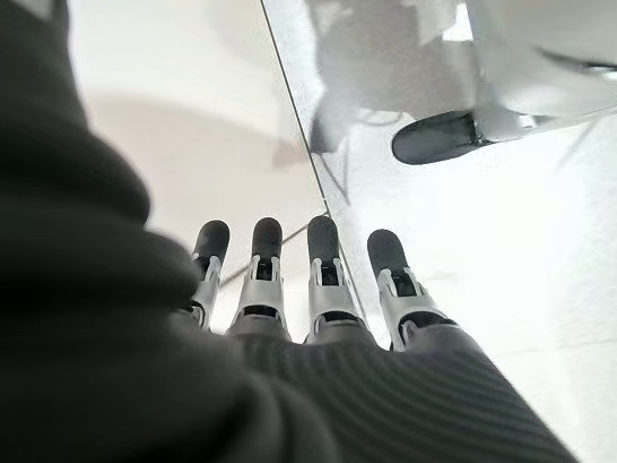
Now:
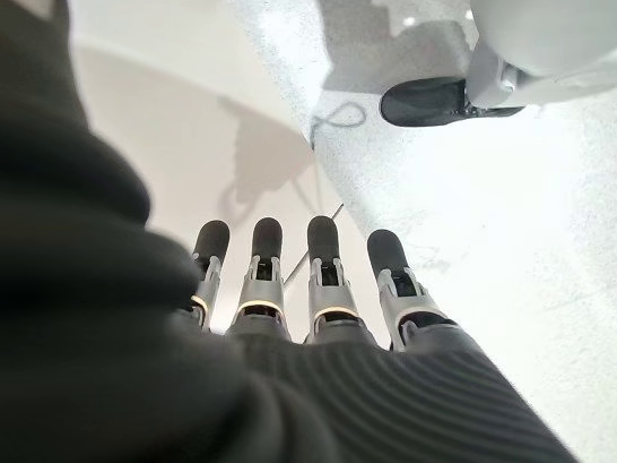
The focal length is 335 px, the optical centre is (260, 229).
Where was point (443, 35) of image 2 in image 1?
[461, 70]
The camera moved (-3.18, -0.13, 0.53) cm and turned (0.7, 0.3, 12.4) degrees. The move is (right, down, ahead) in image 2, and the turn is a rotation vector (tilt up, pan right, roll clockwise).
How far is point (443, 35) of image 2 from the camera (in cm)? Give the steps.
In image 1: (461, 70)
Lens distortion: small
With the camera's turn undone = (461, 70) rotated by (-0.7, -0.3, -12.4) degrees = (419, 37)
Parallax in x = 419 − 443 = -24 px
Pixels from centre = 419 − 260 = 159 px
Depth = (focal length × move right − pixels from centre × move ahead) / parallax = (335 × (-3.18) − 159 × 0.53) / (-24) = (-1065.3 − 84.27) / (-24) = -1149.57 / (-24) = 47.9 cm
